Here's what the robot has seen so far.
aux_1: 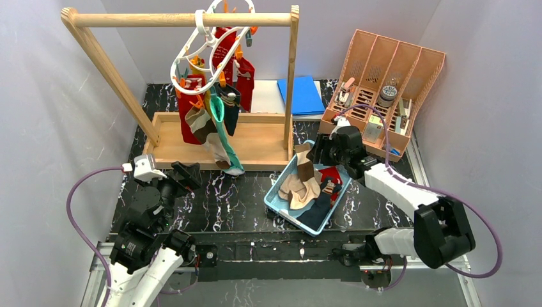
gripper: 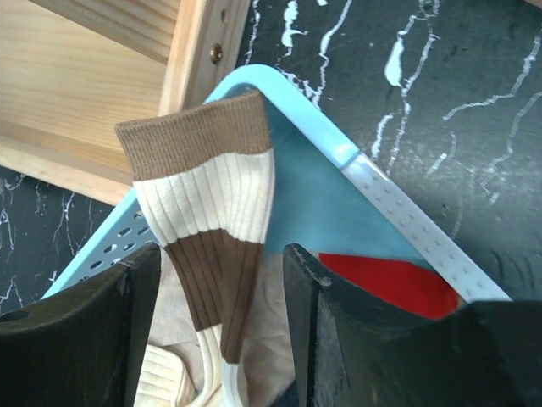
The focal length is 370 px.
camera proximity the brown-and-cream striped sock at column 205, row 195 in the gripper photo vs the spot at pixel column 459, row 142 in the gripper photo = The brown-and-cream striped sock at column 205, row 195 in the gripper photo
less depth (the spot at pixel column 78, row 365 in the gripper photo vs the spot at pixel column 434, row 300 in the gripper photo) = The spot at pixel column 78, row 365 in the gripper photo
